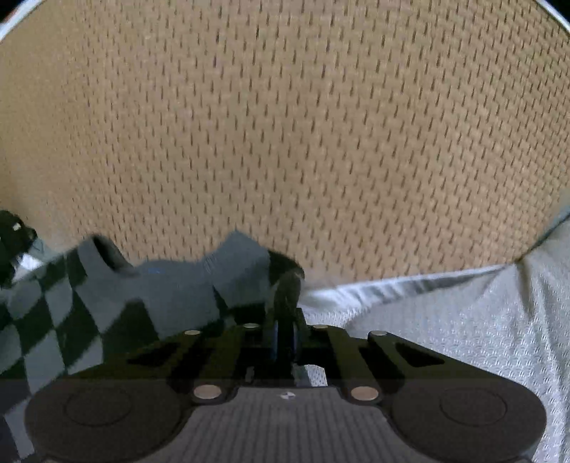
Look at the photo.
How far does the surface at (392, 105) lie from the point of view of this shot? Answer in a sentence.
From where the picture was taken, the surface at (392, 105) is about 21.0 cm away.

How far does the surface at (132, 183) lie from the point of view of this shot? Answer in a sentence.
From where the picture was taken, the surface at (132, 183) is about 26.3 cm away.

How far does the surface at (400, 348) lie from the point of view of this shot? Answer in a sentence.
From where the picture was taken, the surface at (400, 348) is about 7.8 cm away.

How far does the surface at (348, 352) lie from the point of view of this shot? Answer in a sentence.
From where the picture was taken, the surface at (348, 352) is about 7.8 cm away.

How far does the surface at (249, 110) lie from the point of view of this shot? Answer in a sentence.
From where the picture was taken, the surface at (249, 110) is about 22.4 cm away.

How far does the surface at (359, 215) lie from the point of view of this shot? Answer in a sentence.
From where the picture was taken, the surface at (359, 215) is about 25.3 cm away.

